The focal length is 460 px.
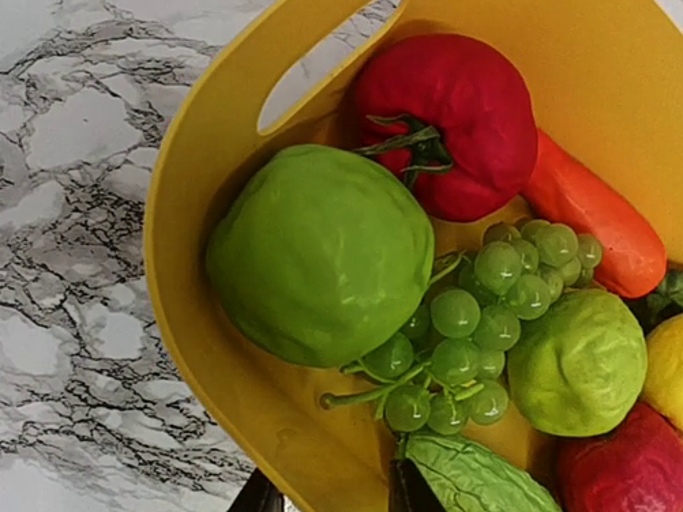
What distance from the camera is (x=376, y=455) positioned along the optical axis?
182 millimetres

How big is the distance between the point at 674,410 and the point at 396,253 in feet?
0.59

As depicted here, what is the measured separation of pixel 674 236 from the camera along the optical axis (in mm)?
200

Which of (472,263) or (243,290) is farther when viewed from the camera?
(472,263)

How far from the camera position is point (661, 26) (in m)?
0.14

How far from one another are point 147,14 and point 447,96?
16.2 centimetres

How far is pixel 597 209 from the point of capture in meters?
0.20

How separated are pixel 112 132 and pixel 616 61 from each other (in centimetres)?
23.3

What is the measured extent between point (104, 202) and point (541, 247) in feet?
0.64

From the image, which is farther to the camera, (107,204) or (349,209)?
(107,204)

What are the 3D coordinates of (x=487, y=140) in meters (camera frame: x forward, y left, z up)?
(0.160, -0.054, 0.042)

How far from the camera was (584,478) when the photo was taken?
179 mm

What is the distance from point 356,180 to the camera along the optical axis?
13.8 cm

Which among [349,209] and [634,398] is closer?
[349,209]

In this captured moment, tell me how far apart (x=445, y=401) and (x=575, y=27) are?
0.17 metres

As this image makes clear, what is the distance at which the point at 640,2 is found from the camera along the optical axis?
5.56 inches

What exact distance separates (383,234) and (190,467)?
13.7 centimetres

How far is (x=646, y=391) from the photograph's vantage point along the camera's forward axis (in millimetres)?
194

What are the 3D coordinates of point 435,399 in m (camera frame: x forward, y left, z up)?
(0.173, -0.037, -0.057)

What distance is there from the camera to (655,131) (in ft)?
0.58

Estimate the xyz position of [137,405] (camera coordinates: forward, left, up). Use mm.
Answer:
(181, 89, -66)
